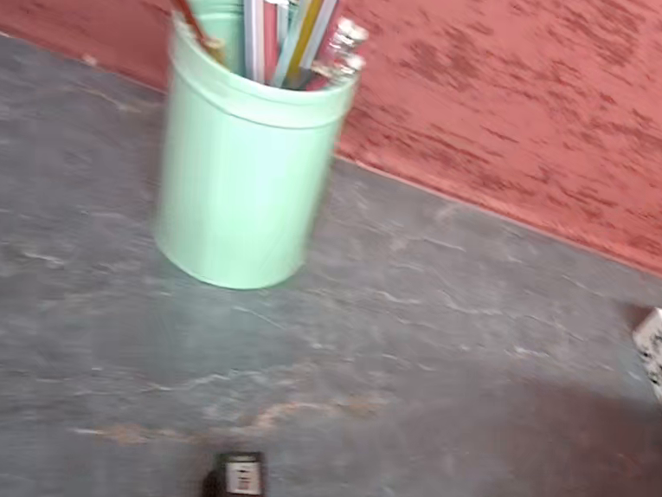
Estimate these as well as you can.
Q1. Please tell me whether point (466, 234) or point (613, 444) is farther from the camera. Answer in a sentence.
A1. Seen from the camera, of point (466, 234) and point (613, 444) the further one is point (466, 234).

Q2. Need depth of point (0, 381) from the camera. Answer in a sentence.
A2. The camera's distance to point (0, 381) comes out to 36.4 cm.

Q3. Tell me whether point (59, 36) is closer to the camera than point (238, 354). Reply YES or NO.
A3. NO

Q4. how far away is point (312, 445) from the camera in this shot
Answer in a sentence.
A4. Point (312, 445) has a depth from the camera of 37.3 cm.

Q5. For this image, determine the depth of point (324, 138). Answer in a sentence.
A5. Point (324, 138) is at a depth of 37.8 cm.

